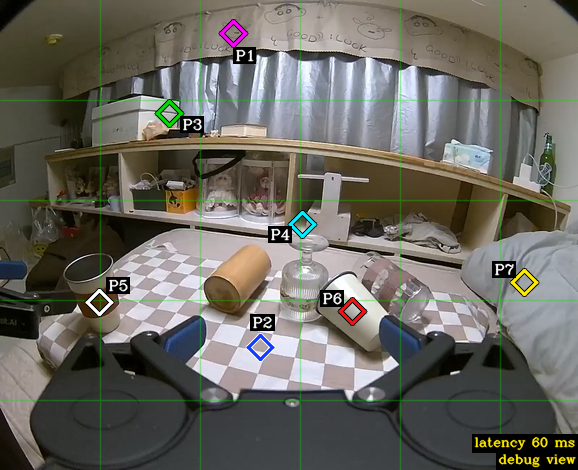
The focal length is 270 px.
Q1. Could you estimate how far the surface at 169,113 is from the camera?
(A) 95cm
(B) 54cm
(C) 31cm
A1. A

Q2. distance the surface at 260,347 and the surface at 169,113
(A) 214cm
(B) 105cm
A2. B

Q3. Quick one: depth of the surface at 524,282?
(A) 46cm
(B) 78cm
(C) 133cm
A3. A

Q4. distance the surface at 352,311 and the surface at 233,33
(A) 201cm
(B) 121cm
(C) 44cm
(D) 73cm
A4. B

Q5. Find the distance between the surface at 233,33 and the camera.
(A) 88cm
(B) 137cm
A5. A

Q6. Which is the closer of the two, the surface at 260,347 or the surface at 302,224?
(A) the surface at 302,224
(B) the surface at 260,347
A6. B

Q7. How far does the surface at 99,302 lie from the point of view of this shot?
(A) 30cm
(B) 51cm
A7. A

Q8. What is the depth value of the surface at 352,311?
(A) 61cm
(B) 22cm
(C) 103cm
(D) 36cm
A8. D

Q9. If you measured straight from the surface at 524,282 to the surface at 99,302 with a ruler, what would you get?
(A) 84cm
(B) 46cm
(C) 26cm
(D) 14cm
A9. A

